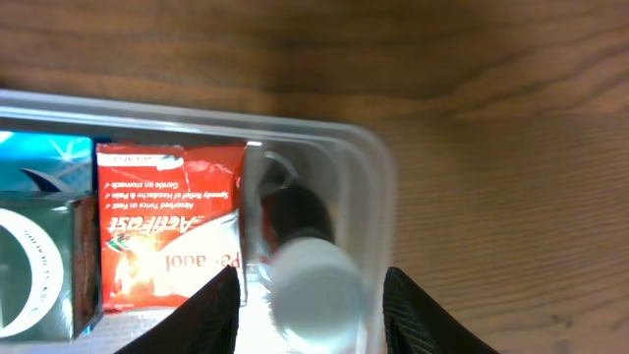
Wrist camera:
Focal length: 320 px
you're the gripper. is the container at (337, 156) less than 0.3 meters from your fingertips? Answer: Yep
